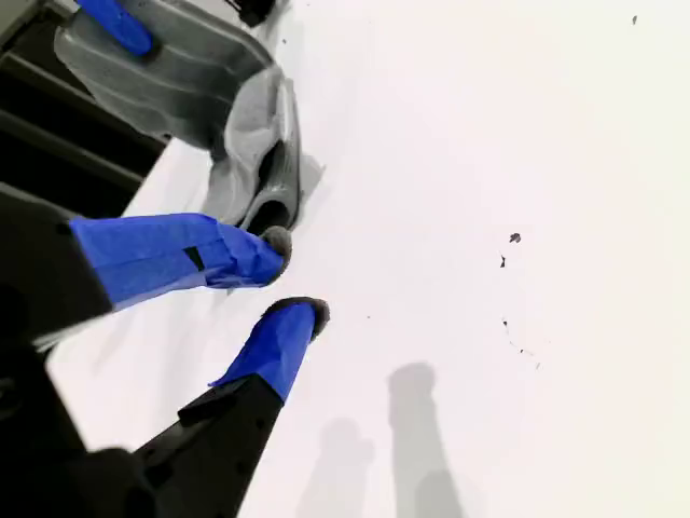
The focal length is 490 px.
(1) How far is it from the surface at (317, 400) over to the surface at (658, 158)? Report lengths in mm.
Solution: 150 mm
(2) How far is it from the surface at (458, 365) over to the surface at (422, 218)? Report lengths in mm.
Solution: 67 mm
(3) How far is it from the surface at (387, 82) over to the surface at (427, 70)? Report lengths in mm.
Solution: 32 mm
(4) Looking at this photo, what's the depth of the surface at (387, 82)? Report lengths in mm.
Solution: 264 mm
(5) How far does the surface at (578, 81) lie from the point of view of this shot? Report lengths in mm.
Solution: 161 mm
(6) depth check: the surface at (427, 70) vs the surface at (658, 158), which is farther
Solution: the surface at (427, 70)
